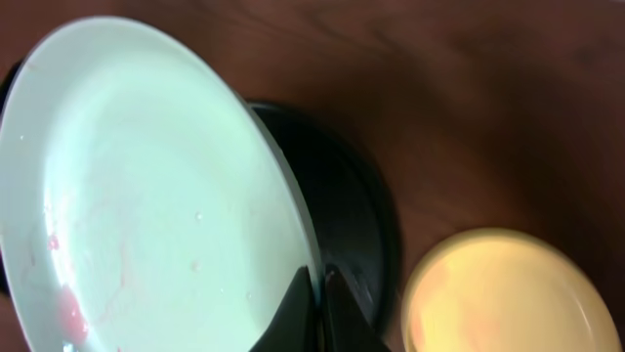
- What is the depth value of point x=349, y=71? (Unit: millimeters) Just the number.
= 399
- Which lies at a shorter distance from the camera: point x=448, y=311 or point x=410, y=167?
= point x=448, y=311
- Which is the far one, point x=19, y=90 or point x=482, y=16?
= point x=482, y=16
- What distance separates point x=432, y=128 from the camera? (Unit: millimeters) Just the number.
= 367
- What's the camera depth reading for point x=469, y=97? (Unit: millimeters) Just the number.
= 369
